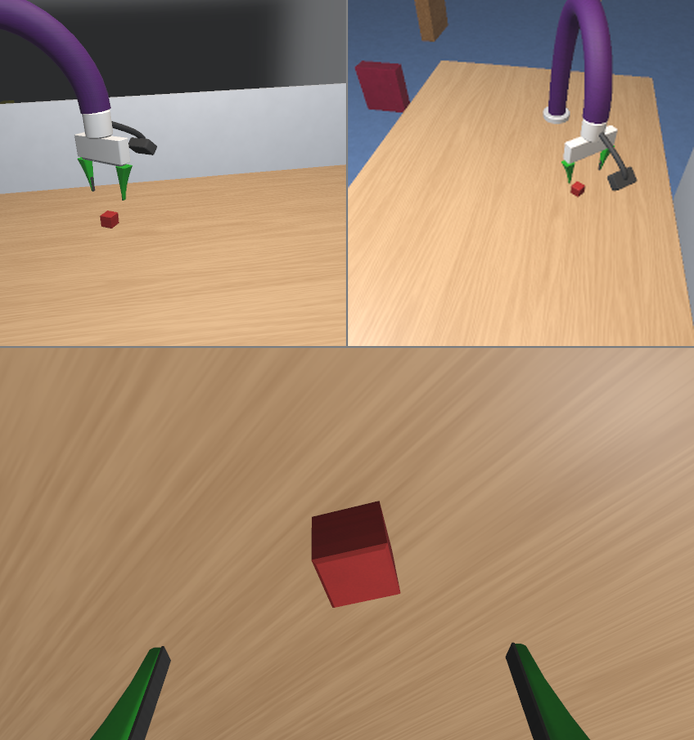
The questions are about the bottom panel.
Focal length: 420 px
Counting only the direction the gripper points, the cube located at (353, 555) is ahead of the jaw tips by 1.5 inches.
